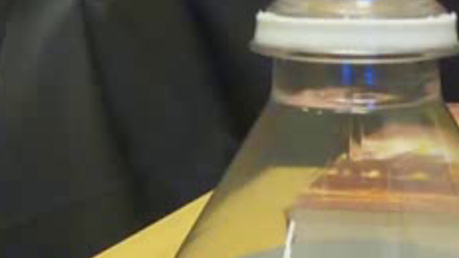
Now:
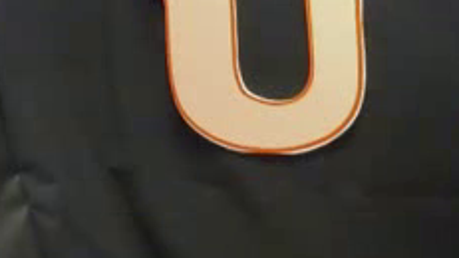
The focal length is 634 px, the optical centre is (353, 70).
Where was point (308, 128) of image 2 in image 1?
out of view
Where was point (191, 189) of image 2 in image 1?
out of view
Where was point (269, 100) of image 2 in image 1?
out of view
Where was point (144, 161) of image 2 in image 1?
out of view
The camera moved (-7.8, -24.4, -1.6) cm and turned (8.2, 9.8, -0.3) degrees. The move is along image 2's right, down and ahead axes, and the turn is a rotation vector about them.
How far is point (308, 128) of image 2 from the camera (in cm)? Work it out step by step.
Same point in image 1: out of view, so can't triangulate
Depth: about 80.1 cm
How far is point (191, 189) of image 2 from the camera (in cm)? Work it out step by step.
Same point in image 1: out of view, so can't triangulate
Depth: about 87.2 cm
